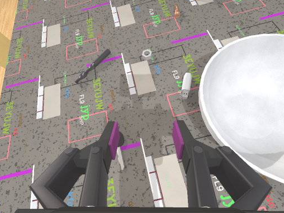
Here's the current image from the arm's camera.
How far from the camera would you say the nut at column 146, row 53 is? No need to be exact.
25 cm
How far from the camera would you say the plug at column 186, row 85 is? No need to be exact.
21 cm
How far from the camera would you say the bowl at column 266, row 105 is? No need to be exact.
19 cm
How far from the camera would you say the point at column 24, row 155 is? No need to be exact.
21 cm
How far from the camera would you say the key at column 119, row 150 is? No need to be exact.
19 cm
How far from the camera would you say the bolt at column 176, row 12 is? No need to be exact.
27 cm
